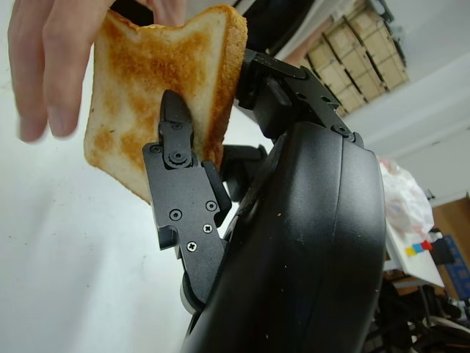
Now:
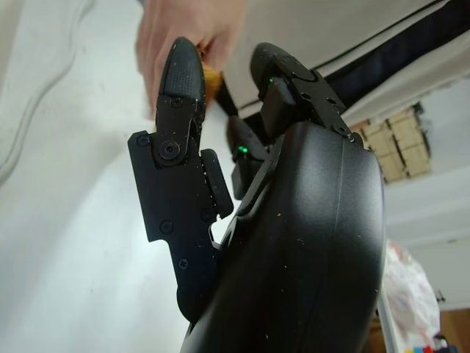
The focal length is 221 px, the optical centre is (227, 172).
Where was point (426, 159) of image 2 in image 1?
[402, 69]
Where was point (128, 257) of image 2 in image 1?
[117, 243]
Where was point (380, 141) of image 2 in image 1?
[355, 60]
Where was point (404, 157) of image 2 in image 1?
[380, 71]
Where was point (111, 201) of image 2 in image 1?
[78, 193]
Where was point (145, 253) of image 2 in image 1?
[134, 234]
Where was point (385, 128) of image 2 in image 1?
[357, 45]
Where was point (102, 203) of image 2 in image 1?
[68, 198]
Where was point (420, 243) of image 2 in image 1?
[405, 153]
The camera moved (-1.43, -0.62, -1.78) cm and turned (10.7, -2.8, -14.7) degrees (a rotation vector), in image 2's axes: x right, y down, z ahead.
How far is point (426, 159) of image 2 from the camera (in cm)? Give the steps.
In image 1: (402, 69)
Lens distortion: small
With the camera's turn undone = (402, 69) rotated by (-10.7, 2.8, 14.7) degrees = (426, 160)
Parallax in y = 160 - 159 = 1 px, too small to triangulate
Depth by eye ~ 259.0 cm
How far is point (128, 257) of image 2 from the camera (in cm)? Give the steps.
In image 1: (117, 243)
Lens distortion: small
With the camera's turn undone = (117, 243) rotated by (-10.7, 2.8, 14.7) degrees = (103, 258)
Parallax in x = 103 - 128 = -25 px
Pixels from centre = 103 - 227 = -124 px
Depth = (focal length * move right - pixels from centre * move ahead) / parallax = (221 * (-1.43) - (-124) * (-1.78)) / (-25) = (-316.03 - 220.72) / (-25) = -536.75 / (-25) = 21.5 cm
